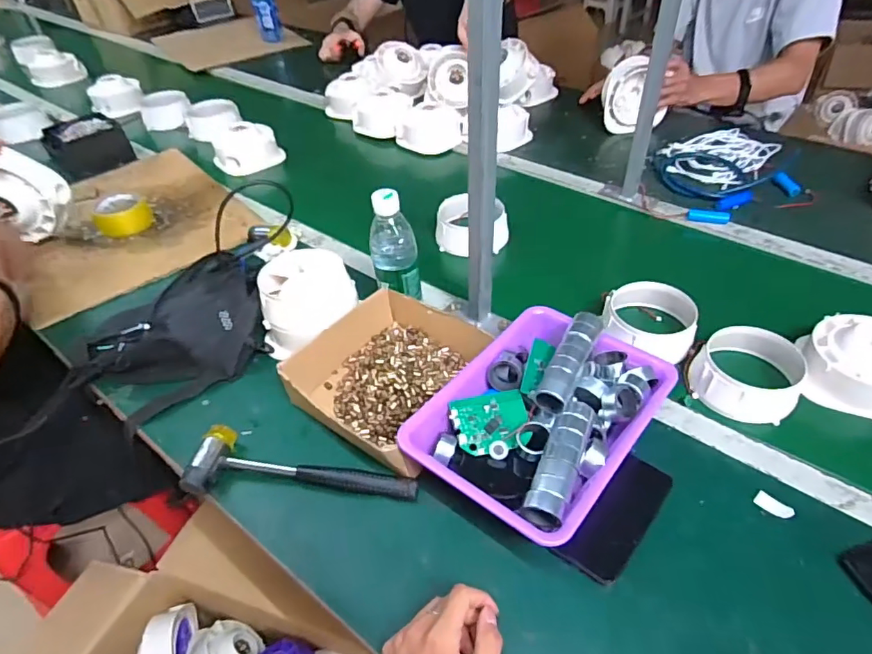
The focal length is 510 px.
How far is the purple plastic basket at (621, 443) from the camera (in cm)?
56.6
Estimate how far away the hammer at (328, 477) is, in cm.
56.8
